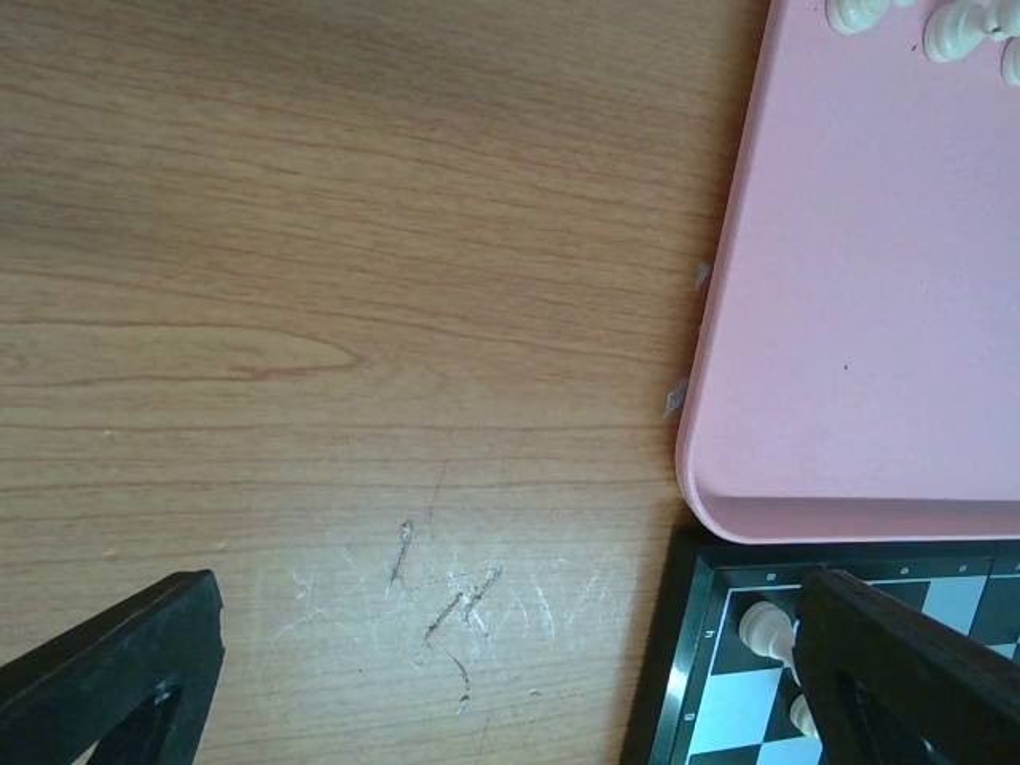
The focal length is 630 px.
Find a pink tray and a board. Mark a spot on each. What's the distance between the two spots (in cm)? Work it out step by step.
Pink tray: at (851, 413), depth ≈ 22.0 cm
Board: at (717, 702), depth ≈ 21.3 cm
Difference across the image ≈ 11.1 cm
Depth difference = 22.0 - 21.3 = 0.7 cm
Straight-line distance = √(difference across the image² + depth difference²) = √(11.1² + 0.7²) = 11.1 cm
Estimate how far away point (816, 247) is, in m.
0.197
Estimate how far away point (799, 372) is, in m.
0.207
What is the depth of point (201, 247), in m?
0.145
